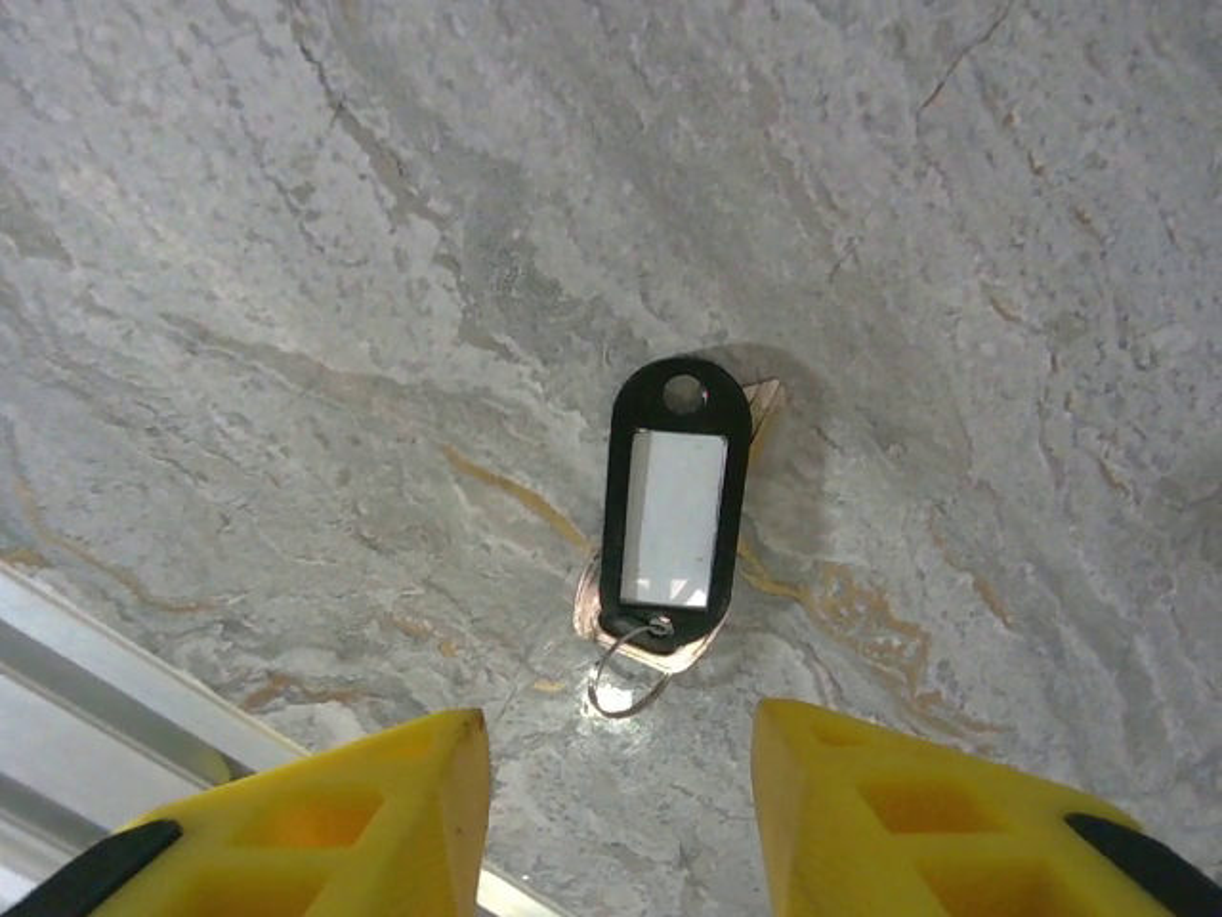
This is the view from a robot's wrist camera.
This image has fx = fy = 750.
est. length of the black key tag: 5.0 cm
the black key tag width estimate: 2.2 cm
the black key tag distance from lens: 11.5 cm
